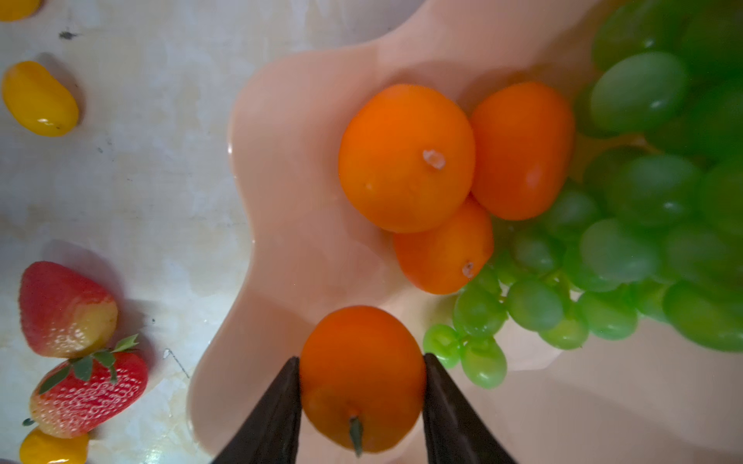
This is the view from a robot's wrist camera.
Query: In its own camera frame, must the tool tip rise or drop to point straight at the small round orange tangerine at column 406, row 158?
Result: Up.
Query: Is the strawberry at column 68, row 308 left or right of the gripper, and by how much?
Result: 161 mm left.
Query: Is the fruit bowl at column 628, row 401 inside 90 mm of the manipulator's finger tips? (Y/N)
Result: N.
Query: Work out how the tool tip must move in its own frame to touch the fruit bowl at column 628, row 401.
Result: 129 mm right, 42 mm down, 16 mm forward.
